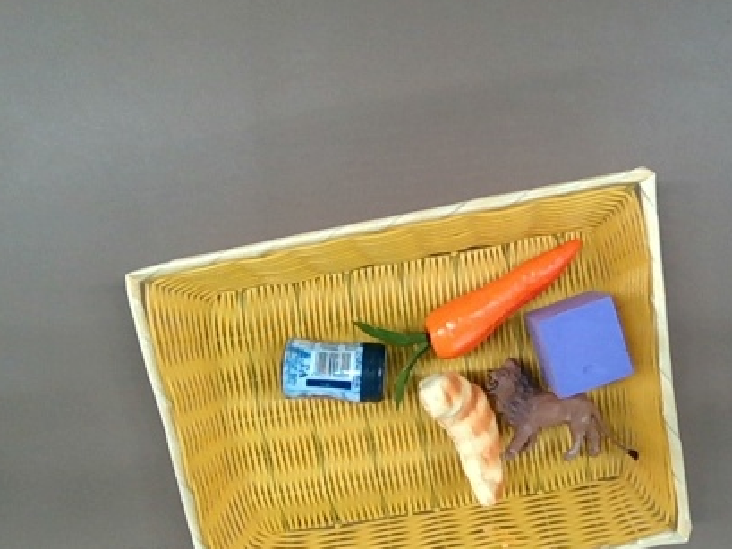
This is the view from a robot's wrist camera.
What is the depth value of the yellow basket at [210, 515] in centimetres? 55.9 cm
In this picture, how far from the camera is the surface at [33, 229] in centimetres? 59.3 cm
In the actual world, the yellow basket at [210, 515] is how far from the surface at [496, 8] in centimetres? 46.3 cm
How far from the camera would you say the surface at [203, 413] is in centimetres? 56.7 cm
